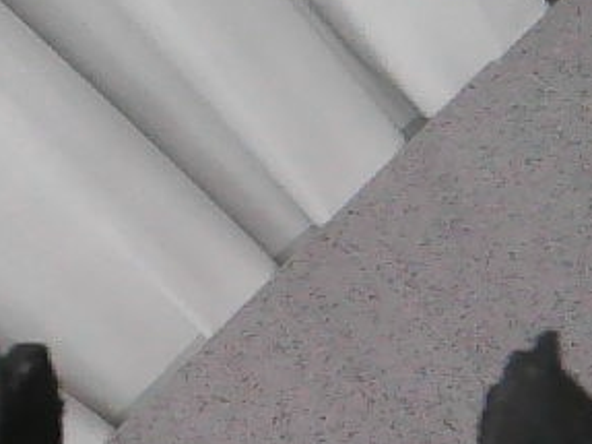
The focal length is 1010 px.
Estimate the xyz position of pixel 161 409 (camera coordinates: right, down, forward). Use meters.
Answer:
(-0.090, 0.126, 0.699)

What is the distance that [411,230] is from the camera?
0.688 m

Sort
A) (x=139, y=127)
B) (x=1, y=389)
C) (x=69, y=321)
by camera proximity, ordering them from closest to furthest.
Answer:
1. (x=1, y=389)
2. (x=139, y=127)
3. (x=69, y=321)

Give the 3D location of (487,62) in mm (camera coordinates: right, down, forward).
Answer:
(141, -117, 743)

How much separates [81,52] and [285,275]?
0.219 meters

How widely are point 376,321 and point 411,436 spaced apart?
8.5cm

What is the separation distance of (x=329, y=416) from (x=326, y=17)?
0.263m

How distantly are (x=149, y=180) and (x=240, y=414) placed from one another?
0.161 metres

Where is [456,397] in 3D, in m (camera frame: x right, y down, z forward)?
(0.092, 0.100, 0.597)

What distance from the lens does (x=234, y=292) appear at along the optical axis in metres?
0.712

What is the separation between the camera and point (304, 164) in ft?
2.278

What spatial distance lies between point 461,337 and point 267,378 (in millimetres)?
132

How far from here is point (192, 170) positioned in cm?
67.4

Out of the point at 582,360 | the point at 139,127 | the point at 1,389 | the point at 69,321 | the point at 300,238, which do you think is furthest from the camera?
the point at 300,238

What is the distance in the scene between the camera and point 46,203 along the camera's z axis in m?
0.609

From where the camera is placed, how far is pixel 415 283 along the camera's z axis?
2.164 ft

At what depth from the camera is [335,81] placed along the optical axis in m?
0.691

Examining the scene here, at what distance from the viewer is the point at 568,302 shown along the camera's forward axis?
1.966ft

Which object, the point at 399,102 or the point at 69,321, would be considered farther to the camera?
the point at 399,102

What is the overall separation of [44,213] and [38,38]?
11.0 cm

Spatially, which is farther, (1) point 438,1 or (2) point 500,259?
(1) point 438,1

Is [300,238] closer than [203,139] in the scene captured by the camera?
No

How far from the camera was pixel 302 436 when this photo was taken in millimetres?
632
